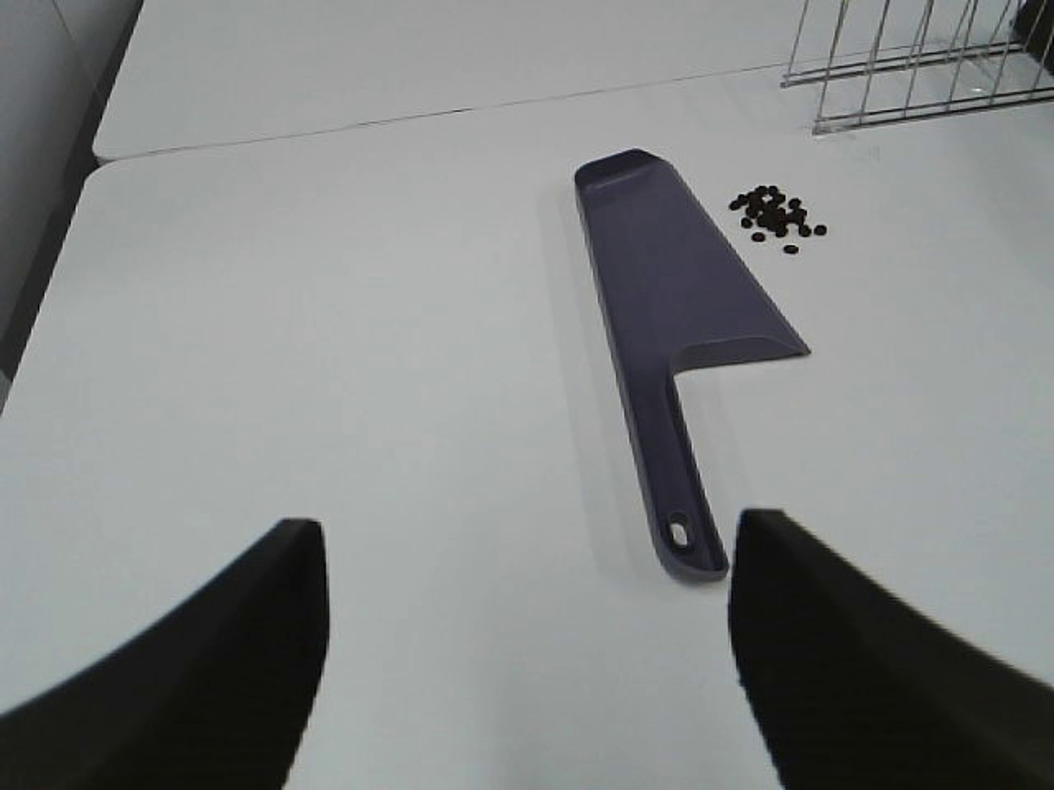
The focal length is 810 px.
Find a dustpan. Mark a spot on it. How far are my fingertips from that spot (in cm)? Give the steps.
Where the fingertips would meet: at (523, 572), depth ≈ 12.1 cm
Dustpan: at (659, 298), depth ≈ 52.0 cm
Forward = object depth − fingertip depth = 52.0 − 12.1 = 39.9 cm
Right of the fingertips ≈ 8.7 cm
Down from the fingertips ≈ -7.0 cm
Total distance = √(forward² + right² + down²) = √(39.9² + 8.7² + (-7.0)²) = 41.4 cm
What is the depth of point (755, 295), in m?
0.517
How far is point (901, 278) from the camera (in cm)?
51.8
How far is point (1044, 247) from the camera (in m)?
0.529
